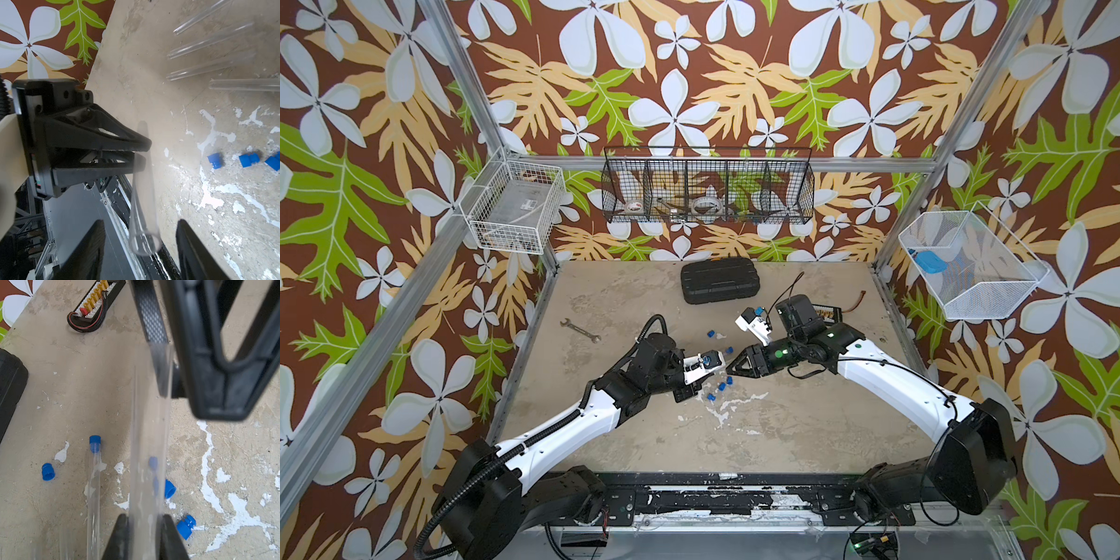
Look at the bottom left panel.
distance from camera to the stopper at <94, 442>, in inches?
about 11.6 inches

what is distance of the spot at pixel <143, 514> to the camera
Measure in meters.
about 0.086 meters

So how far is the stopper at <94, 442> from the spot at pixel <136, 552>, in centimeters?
about 23.0 centimeters

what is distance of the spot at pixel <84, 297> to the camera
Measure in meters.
about 0.451 meters

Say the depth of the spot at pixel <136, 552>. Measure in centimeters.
about 7.5 centimeters

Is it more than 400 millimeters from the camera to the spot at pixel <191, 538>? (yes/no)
no

